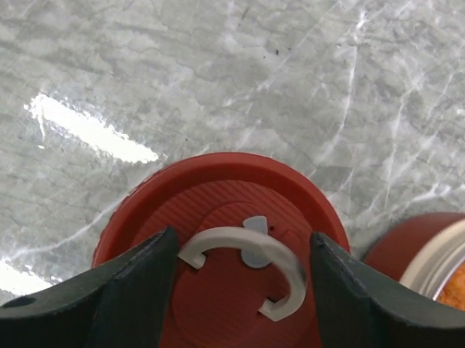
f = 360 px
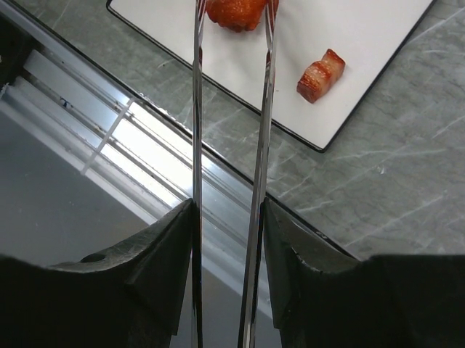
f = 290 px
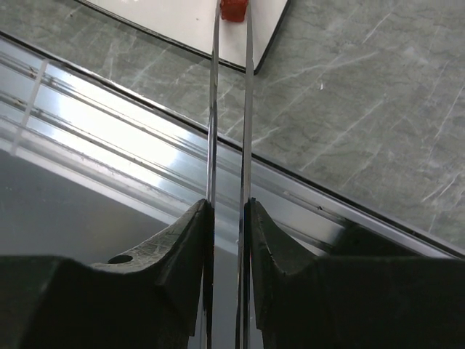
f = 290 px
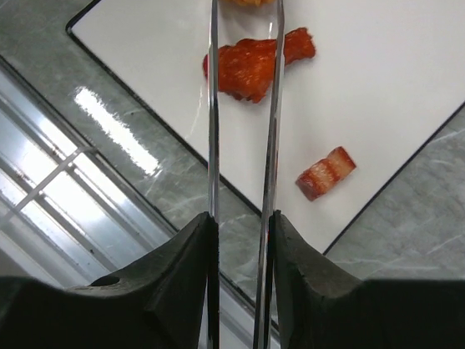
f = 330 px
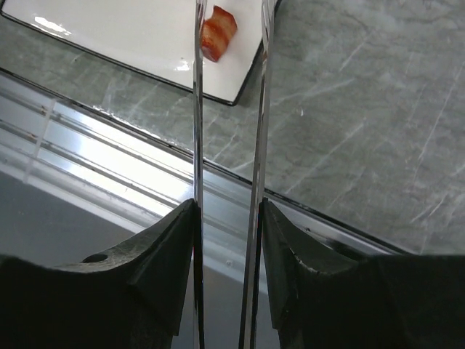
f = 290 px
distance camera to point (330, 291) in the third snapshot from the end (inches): 1.2
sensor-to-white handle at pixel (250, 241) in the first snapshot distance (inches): 5.8
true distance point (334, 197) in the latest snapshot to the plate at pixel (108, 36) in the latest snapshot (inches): 9.7
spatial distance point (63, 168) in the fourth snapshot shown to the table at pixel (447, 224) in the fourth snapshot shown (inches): 11.1
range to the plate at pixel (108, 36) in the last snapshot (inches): 9.7
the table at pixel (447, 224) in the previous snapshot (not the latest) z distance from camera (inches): 9.4
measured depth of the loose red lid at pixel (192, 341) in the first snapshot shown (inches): 6.1
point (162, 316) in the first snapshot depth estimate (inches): 5.2
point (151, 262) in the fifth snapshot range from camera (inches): 3.1
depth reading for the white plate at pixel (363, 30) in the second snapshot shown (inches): 8.7
